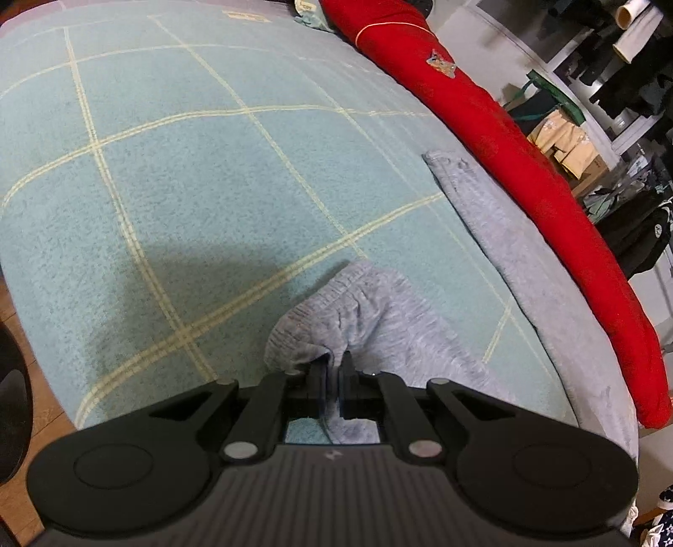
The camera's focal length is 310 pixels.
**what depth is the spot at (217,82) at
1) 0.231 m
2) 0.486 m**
1

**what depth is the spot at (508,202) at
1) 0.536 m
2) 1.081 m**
1

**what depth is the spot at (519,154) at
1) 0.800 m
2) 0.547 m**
2

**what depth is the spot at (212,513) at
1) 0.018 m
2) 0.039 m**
2

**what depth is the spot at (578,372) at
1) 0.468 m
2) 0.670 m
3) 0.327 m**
3

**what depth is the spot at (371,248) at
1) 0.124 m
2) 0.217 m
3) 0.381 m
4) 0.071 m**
2

